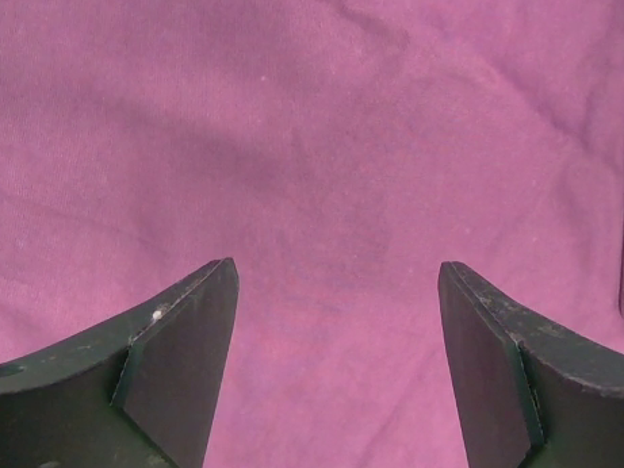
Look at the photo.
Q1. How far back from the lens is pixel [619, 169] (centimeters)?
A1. 24.9 centimeters

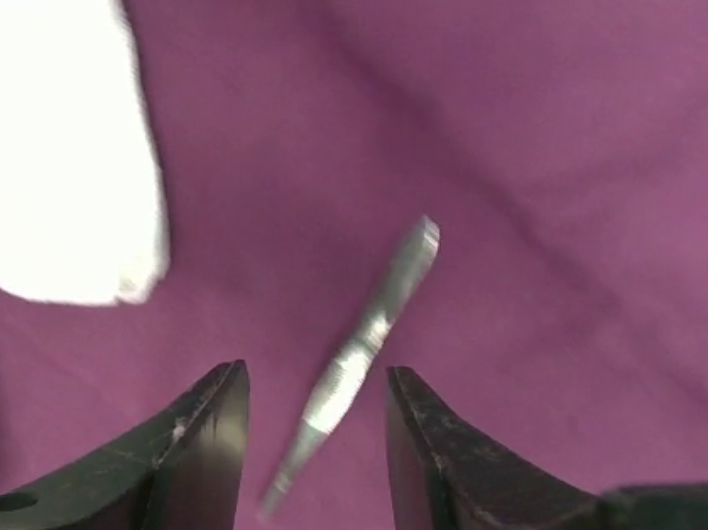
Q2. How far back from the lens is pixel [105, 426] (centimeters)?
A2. 18.9 centimeters

